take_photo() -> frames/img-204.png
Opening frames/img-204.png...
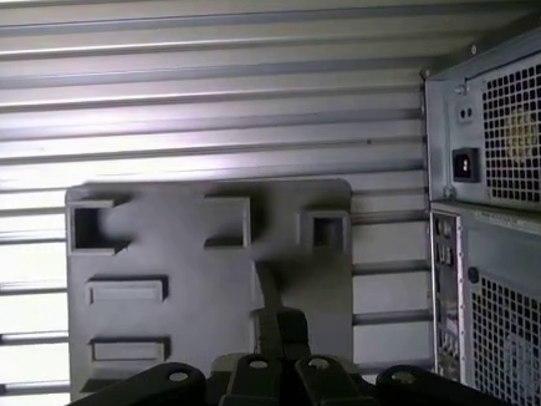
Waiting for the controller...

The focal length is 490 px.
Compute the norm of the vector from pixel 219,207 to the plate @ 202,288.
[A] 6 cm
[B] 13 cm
A
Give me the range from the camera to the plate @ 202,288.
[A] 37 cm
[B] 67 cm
A
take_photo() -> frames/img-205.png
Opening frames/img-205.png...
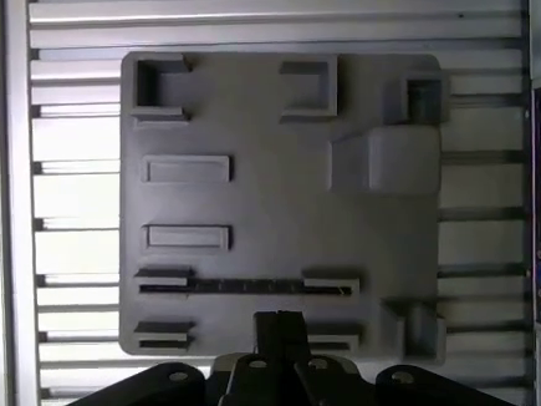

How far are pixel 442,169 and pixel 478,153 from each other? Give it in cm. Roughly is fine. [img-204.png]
5 cm
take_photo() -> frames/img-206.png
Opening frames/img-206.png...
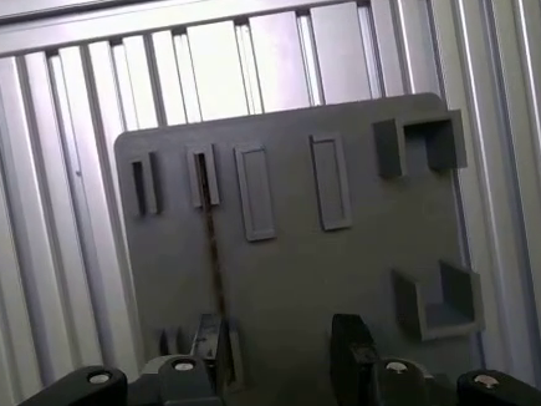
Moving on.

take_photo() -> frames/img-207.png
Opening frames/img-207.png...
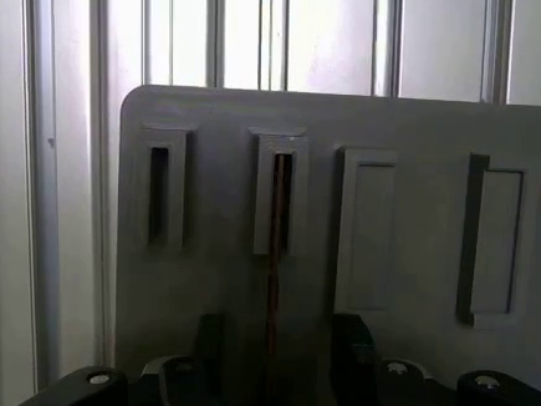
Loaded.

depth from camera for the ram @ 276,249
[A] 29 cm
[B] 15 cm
B
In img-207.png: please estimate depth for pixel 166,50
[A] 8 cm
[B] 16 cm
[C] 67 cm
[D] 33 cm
B
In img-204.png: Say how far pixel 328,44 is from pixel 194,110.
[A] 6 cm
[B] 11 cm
B
